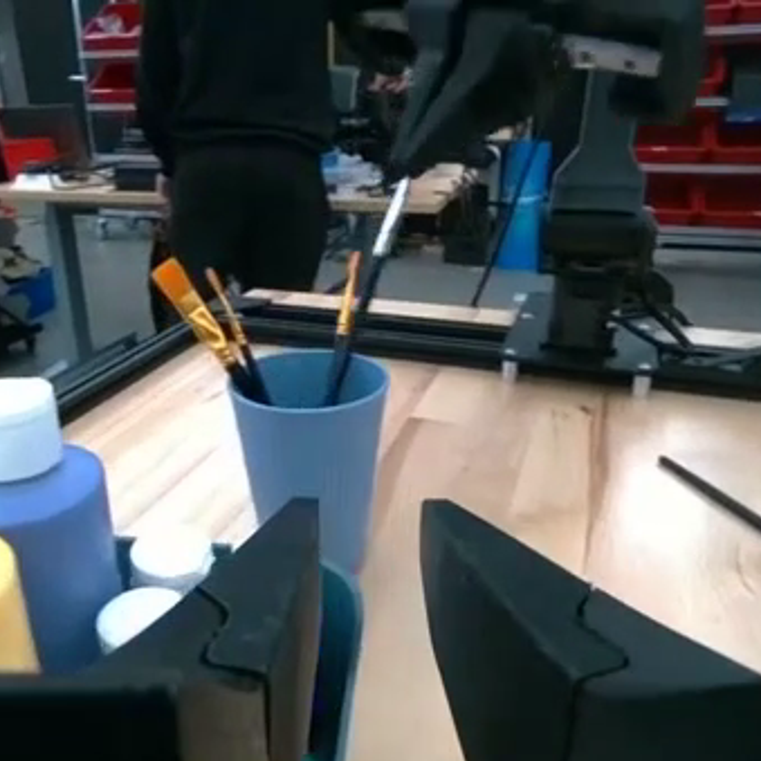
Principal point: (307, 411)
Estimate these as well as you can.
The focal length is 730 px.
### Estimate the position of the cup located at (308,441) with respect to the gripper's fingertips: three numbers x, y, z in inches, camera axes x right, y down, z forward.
(-0.4, -0.2, 9.5)

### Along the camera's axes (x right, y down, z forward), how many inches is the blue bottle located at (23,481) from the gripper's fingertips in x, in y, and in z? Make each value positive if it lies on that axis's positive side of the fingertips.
(-3.6, 0.1, 3.9)

